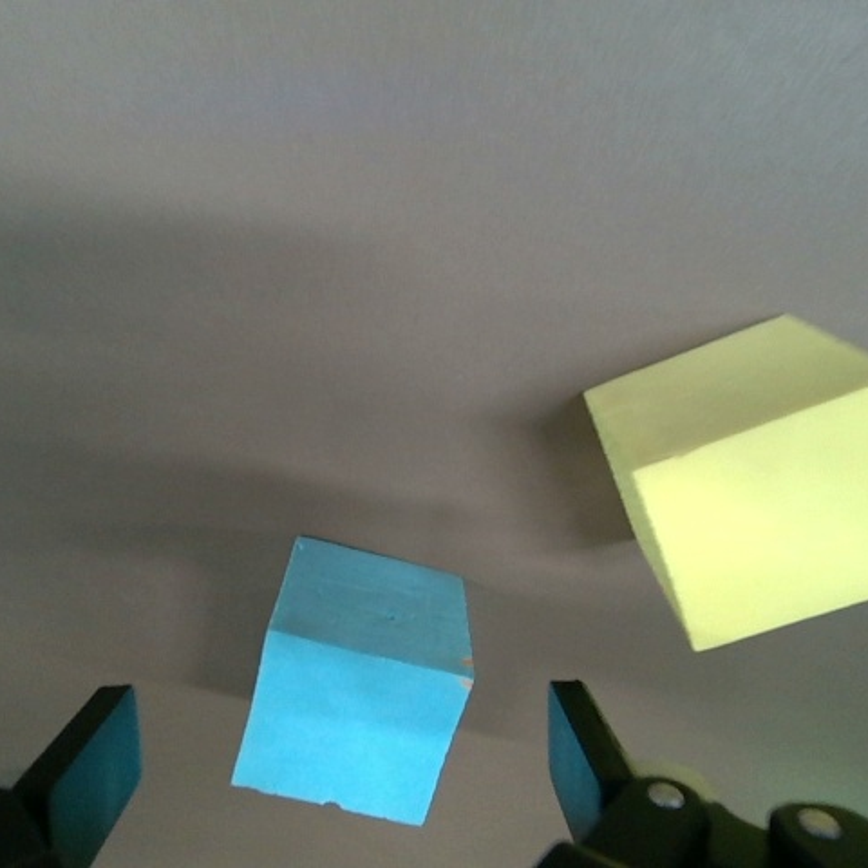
(1) Suppose a gust pushed the yellow foam cube @ column 762, row 452 rightward in the camera's view. Would that bring it nearer to the blue block @ column 364, row 673 side to side?
[A] no
[B] yes
Solution: A
(2) After a vertical flip of this frame, where would the yellow foam cube @ column 762, row 452 appear: left or right?
[A] right
[B] left
Solution: A
